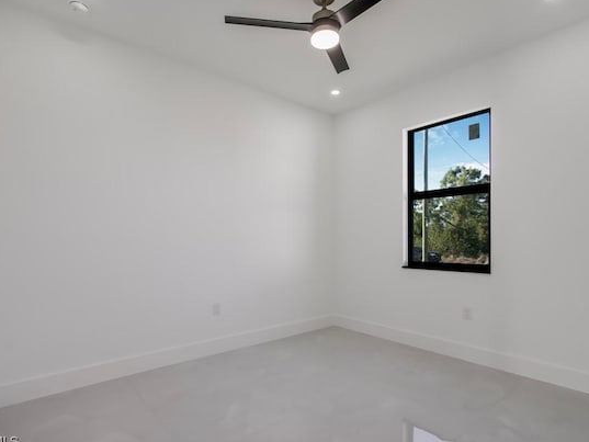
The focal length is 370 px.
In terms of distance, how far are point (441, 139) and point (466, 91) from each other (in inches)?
21.2

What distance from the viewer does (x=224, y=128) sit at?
3.64 meters

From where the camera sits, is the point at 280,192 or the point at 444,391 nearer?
the point at 444,391

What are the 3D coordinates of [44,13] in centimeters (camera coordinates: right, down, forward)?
(-179, -148, 261)

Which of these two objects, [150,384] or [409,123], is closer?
[150,384]

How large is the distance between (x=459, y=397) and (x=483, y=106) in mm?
2416

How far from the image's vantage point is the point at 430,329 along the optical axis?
3.61 meters

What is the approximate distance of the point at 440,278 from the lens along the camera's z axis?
11.7 feet

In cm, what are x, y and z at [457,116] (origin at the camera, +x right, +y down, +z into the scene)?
(158, -101, 354)

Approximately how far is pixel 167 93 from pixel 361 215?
2438 mm

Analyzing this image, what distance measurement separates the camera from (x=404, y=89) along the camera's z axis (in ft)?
12.8

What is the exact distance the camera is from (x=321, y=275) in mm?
4500

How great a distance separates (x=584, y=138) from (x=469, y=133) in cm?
97

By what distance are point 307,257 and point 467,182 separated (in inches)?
75.1

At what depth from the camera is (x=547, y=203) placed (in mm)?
2851

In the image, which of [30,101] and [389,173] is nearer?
[30,101]

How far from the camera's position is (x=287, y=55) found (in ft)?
10.4

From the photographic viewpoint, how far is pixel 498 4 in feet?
8.22

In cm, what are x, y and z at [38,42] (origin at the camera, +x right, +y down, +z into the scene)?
(-183, -128, 261)

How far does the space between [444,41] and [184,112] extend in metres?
2.31

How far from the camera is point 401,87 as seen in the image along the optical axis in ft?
12.7
